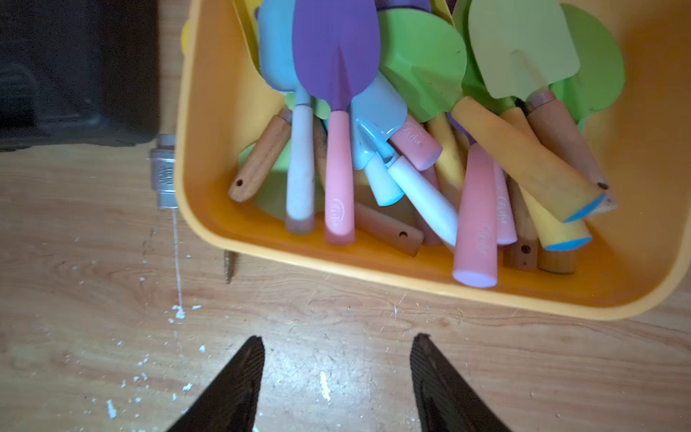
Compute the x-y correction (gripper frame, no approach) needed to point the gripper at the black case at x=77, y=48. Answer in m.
0.225 metres to the left and 0.111 metres up

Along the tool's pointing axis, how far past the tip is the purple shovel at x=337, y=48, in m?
0.166 metres

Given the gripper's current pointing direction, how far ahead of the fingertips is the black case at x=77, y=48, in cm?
17.9 centimetres

